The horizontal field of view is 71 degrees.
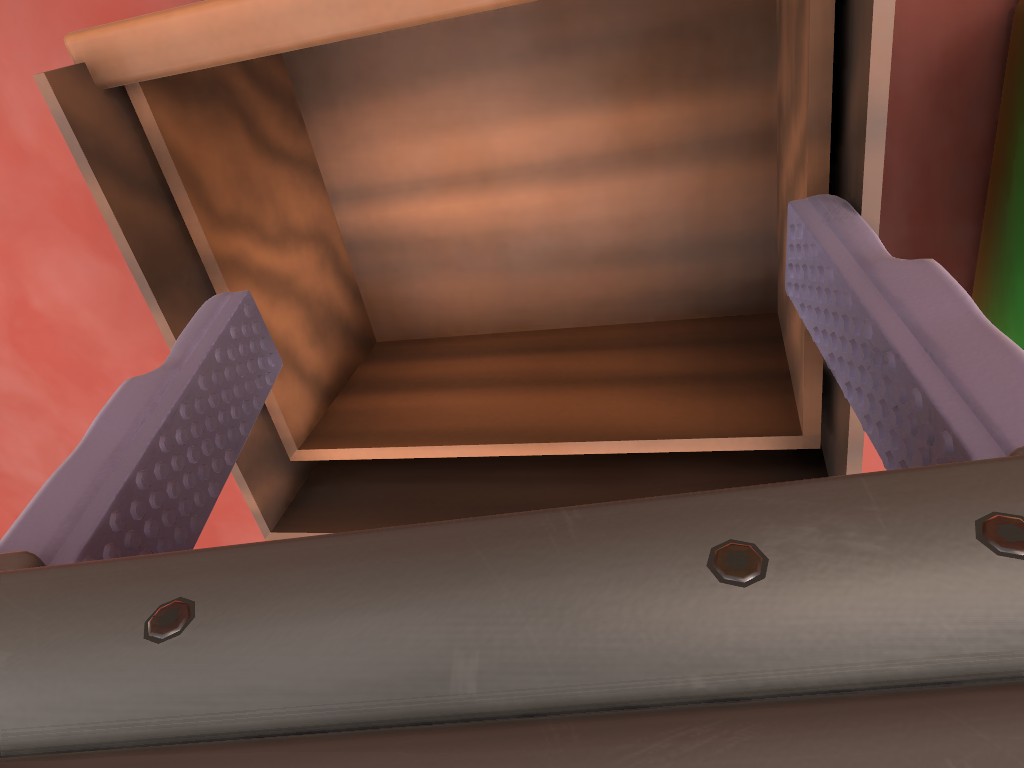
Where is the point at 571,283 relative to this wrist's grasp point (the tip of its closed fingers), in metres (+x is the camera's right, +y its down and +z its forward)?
(0.019, -0.013, 0.086)

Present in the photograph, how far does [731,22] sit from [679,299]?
81 millimetres

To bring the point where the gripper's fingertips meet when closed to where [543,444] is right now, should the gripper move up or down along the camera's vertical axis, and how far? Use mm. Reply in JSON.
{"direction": "down", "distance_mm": 36}

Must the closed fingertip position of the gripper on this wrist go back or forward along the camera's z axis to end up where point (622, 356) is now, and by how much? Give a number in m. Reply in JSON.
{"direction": "forward", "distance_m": 0.072}

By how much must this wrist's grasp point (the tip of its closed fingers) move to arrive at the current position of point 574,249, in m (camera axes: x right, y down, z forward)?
(0.020, -0.023, 0.079)

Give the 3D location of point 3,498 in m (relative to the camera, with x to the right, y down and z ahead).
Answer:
(-0.271, 0.061, 0.384)

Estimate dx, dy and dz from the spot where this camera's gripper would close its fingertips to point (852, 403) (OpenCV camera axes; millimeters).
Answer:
(55, 23, -34)

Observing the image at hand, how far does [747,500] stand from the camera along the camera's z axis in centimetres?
6.4

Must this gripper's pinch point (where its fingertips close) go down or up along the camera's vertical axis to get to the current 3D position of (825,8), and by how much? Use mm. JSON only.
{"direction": "up", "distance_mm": 46}

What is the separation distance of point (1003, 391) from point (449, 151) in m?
0.173

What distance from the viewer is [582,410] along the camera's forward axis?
20.2cm

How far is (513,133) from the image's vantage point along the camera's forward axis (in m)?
0.215

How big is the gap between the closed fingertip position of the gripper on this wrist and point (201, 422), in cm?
6.6

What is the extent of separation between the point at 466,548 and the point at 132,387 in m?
0.089

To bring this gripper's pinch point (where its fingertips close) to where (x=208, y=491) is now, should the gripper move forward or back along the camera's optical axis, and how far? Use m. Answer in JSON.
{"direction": "back", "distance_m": 0.024}

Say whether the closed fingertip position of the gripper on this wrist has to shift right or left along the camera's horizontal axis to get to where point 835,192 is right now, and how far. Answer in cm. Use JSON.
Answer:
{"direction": "right", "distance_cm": 6.8}

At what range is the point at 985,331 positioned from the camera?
0.314ft

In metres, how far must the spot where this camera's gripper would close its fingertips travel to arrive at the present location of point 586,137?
0.082

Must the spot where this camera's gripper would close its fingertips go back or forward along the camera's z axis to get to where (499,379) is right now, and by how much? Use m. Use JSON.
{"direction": "forward", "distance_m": 0.075}

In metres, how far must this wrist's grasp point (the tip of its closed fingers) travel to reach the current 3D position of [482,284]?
0.095
